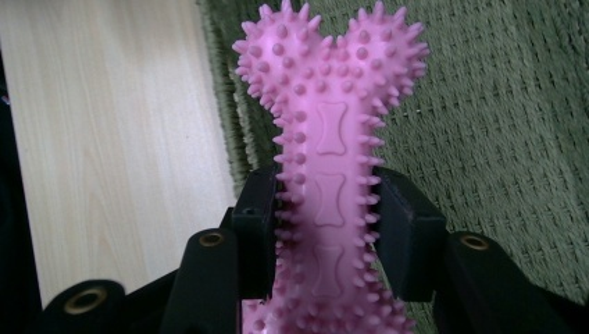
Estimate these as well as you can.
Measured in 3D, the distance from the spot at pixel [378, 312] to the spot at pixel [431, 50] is 242 millimeters.
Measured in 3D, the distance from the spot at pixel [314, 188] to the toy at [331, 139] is 13 millimeters.
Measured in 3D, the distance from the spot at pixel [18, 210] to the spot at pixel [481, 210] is 487 millimeters.
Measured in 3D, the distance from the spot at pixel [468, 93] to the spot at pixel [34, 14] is 423 millimeters.
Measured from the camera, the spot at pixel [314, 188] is 79 millimeters away.
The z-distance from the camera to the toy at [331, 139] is 78 millimeters.
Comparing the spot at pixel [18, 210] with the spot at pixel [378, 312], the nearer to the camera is the spot at pixel [378, 312].
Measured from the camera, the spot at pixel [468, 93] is 247 millimeters away.
